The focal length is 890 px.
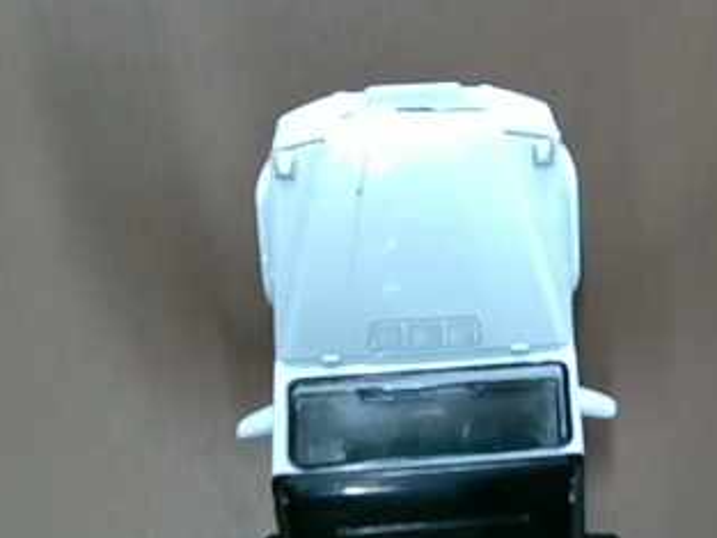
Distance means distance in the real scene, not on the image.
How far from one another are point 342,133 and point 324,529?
59mm

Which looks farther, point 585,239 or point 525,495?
point 585,239

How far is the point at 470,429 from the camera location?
0.131 meters

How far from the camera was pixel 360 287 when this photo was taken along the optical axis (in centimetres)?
13.7

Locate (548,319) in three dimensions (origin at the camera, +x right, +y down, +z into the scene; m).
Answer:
(0.030, 0.008, 0.135)

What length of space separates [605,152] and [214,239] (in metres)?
0.075

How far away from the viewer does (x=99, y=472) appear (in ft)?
0.589

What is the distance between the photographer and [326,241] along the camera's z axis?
13.8 centimetres

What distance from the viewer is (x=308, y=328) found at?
0.137 m

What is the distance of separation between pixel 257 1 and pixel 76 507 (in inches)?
4.01

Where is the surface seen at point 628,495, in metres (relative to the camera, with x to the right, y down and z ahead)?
(0.055, 0.046, 0.176)

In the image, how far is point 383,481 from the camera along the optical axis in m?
0.129

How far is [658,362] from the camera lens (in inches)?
6.70

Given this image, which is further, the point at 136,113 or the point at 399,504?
the point at 136,113

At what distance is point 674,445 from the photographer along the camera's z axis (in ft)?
0.569

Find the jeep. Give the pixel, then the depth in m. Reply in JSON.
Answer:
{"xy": [420, 291], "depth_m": 0.136}

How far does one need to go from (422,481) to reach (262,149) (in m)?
0.069
